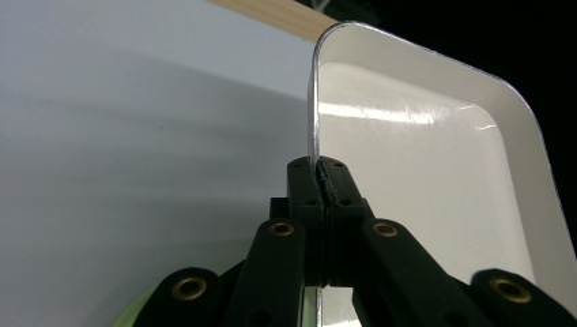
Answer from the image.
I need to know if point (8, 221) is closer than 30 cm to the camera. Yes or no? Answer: yes
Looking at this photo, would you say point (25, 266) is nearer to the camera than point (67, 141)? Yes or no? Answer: yes
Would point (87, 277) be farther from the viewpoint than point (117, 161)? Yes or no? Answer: no
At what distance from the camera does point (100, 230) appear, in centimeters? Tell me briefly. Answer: From the viewpoint of this photo, point (100, 230) is 15.5 cm away.
